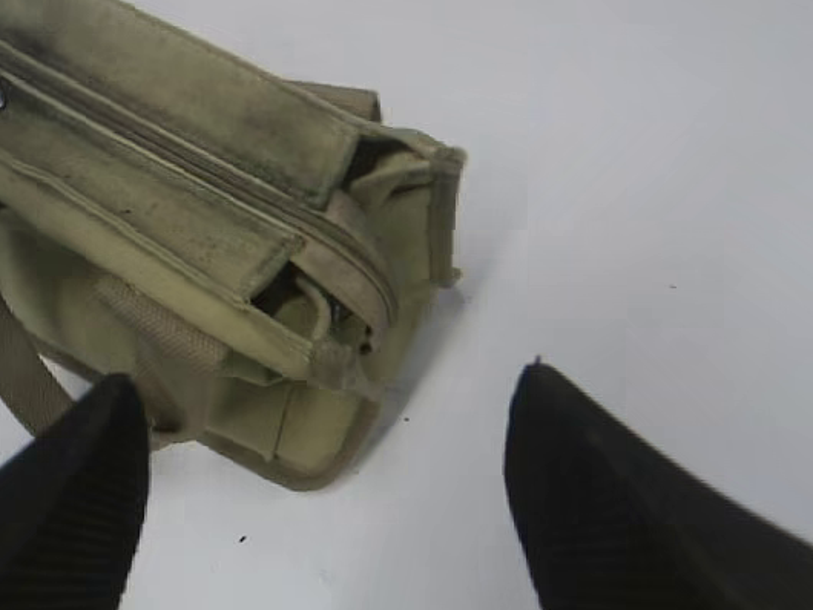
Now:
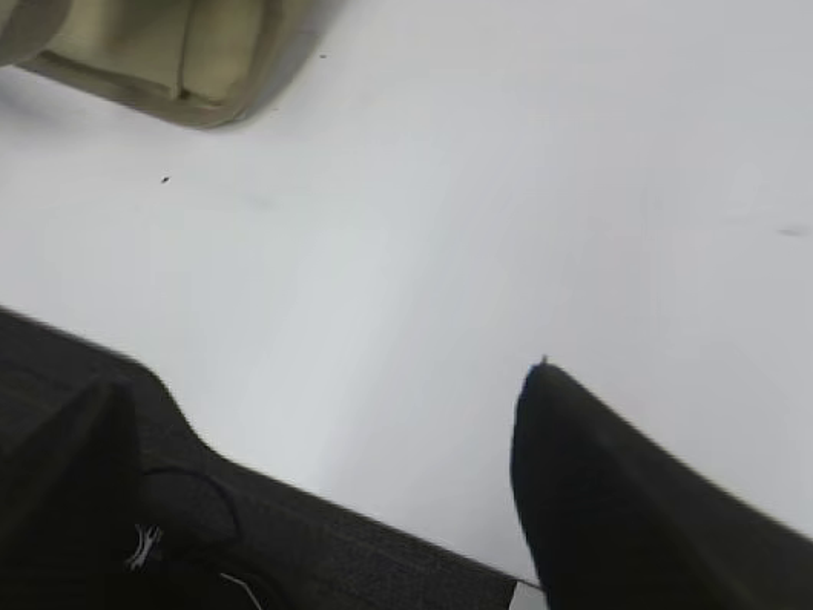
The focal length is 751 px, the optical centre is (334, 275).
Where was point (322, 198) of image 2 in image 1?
[400, 578]
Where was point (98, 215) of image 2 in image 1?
[183, 571]
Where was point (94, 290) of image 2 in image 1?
out of view
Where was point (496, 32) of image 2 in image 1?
hidden
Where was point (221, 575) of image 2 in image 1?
out of view
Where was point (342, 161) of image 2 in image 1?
[422, 537]
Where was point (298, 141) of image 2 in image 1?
[379, 509]
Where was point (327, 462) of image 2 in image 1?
out of view
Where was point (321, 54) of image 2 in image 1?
[407, 413]
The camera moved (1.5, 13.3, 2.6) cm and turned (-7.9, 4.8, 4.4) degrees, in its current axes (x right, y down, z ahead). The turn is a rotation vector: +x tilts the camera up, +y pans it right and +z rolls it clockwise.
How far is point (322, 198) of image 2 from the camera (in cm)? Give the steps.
Match in image 1: (400, 578)
Lens distortion: small
With the camera's turn undone = (400, 578) rotated by (7.9, -4.8, -4.4) degrees = (353, 459)
Disparity in y = 459 - 198 = 261 px
Pixels from centre = 459 - 275 = 184 px
Depth = (focal length * move down - pixels from centre * move ahead) / disparity = (751 * 13.3 - 184 * 2.6) / 261 = (9988.3 - 478.4) / 261 = 9509.9 / 261 = 36.4 cm
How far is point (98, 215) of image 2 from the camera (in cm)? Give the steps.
Match in image 1: (183, 571)
Lens distortion: small
With the camera's turn undone = (183, 571) rotated by (7.9, -4.8, -4.4) degrees = (143, 474)
Disparity in y = 474 - 215 = 259 px
Pixels from centre = 474 - 275 = 199 px
Depth = (focal length * move down - pixels from centre * move ahead) / disparity = (751 * 13.3 - 199 * 2.6) / 259 = (9988.3 - 517.4) / 259 = 9470.9 / 259 = 36.6 cm
